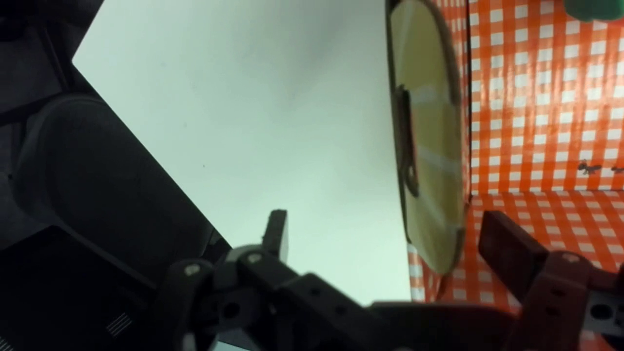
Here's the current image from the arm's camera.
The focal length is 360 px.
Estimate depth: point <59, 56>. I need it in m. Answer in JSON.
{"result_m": 1.435}

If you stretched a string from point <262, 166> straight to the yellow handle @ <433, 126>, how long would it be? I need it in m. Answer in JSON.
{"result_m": 0.190}

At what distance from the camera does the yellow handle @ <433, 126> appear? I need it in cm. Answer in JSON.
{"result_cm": 9.6}

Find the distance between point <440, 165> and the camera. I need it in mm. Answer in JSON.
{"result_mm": 96}

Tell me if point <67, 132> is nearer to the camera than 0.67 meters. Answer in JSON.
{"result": false}

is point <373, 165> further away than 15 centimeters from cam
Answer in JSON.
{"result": true}

